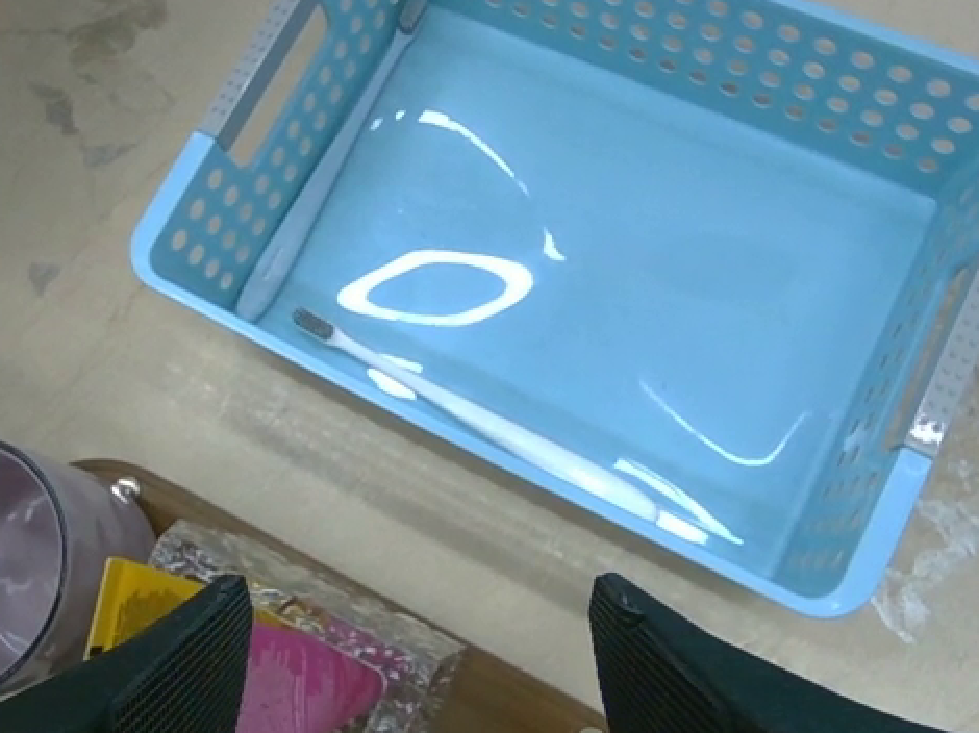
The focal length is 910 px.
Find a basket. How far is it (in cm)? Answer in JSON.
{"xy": [686, 190], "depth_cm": 41.6}
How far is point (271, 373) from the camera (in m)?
0.424
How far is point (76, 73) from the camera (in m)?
0.483
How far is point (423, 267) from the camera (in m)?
0.424
